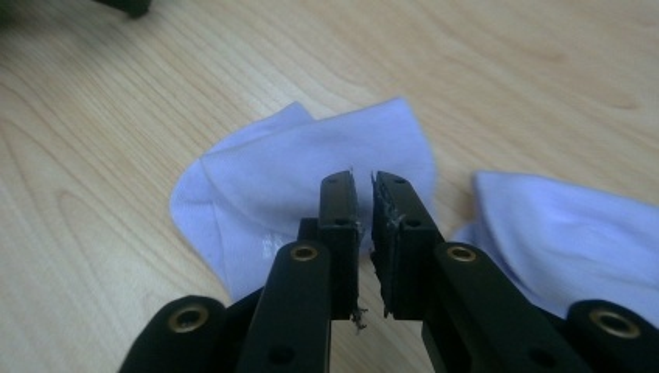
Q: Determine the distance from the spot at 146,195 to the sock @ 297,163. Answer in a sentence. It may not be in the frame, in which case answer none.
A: The spot at 146,195 and the sock @ 297,163 are 7.2 centimetres apart.
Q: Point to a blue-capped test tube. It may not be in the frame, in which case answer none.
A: none
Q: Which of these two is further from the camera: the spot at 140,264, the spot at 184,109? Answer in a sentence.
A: Comparing how far the spot at 140,264 and the spot at 184,109 are from the camera, the farther is the spot at 184,109.
